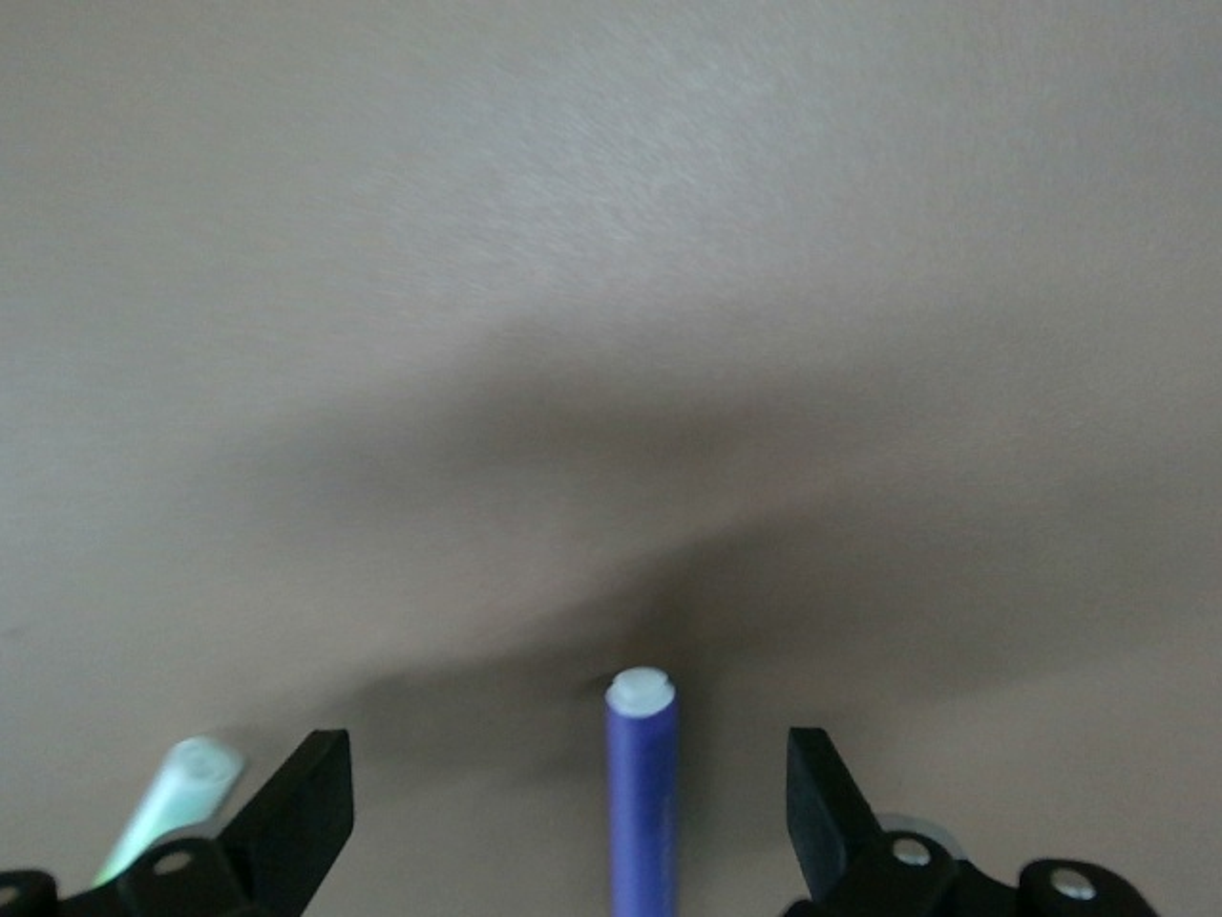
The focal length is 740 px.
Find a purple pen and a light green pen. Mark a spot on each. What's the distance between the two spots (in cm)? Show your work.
Purple pen: pixel (642, 707), depth ~ 16.3 cm
Light green pen: pixel (201, 768), depth ~ 17.8 cm
Gap in the image plane ~ 10.9 cm
Depth gap = 17.8 - 16.3 = 1.5 cm
Straight-line distance = sqrt(gap in the image plane**2 + depth gap**2) = sqrt(10.9**2 + 1.5**2) = 11.0 cm
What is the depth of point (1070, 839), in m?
0.181
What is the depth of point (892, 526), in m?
0.164
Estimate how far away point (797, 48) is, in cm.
14.3
